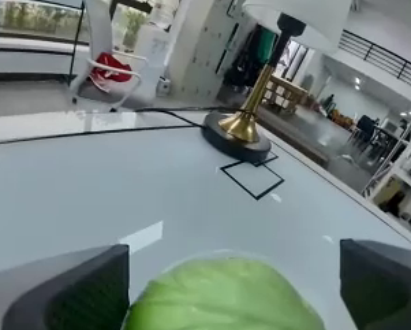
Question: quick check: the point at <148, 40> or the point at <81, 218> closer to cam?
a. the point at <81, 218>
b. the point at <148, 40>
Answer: a.

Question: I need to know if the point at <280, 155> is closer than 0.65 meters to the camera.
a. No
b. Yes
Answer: b.

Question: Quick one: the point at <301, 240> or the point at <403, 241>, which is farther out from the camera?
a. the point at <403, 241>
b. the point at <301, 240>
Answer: a.

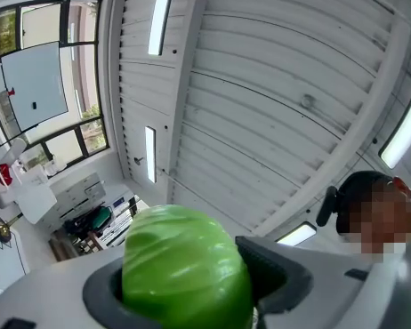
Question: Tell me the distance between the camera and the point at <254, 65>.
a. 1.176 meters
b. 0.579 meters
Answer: a.

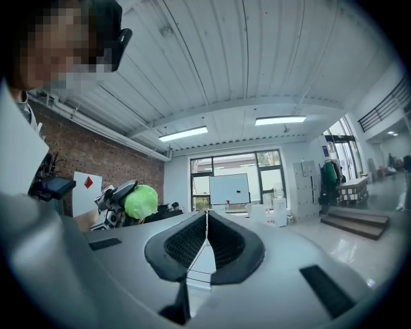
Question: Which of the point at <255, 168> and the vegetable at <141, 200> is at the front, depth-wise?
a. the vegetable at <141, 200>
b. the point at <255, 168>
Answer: a.

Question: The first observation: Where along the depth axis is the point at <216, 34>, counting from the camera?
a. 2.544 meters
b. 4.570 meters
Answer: a.

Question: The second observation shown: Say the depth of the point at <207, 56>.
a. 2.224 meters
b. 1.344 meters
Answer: b.

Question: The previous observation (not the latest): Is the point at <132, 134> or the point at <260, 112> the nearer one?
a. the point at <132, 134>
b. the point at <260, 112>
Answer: b.

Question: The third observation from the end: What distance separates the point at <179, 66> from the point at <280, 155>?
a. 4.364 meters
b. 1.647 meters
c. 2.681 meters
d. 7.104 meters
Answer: c.

